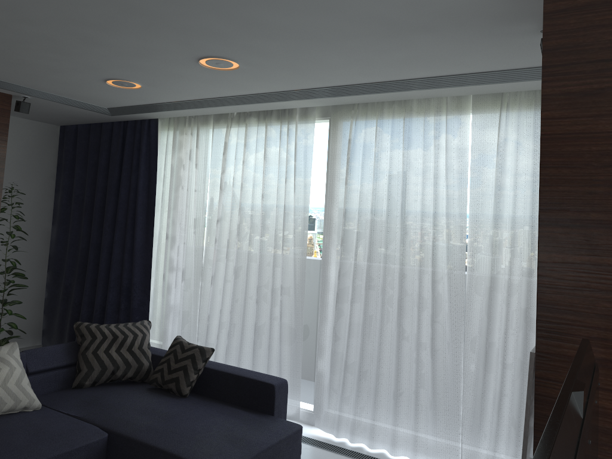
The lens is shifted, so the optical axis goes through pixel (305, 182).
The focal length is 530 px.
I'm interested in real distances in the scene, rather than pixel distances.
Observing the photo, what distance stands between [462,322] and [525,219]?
81 cm

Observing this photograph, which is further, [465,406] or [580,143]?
[465,406]

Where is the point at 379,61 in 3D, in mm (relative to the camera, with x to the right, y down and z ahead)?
(423, -695, 3028)

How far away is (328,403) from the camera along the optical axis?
4.00 metres

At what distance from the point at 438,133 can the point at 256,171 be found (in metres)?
1.67

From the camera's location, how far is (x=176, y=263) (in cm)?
509

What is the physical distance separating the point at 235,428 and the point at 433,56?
8.23ft

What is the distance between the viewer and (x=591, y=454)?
120 centimetres

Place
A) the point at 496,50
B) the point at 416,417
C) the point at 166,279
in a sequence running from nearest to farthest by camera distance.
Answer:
the point at 496,50, the point at 416,417, the point at 166,279

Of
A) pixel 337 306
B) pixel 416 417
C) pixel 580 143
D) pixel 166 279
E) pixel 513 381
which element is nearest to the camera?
pixel 580 143

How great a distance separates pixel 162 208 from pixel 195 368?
6.07 feet

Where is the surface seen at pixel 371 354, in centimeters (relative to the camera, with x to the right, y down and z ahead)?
(48, 127, 391)

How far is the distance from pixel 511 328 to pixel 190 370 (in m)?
2.24

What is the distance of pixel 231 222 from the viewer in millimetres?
4737

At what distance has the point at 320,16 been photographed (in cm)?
243

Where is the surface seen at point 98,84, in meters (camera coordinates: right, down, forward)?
(-1.56, -0.73, 3.97)

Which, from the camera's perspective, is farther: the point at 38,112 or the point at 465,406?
the point at 38,112

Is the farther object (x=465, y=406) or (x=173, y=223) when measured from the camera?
(x=173, y=223)

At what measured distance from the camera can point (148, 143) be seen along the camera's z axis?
5332 mm

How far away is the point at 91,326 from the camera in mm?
4056

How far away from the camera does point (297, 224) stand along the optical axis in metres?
4.38

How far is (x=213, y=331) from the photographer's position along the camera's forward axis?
4729mm

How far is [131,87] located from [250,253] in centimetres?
169
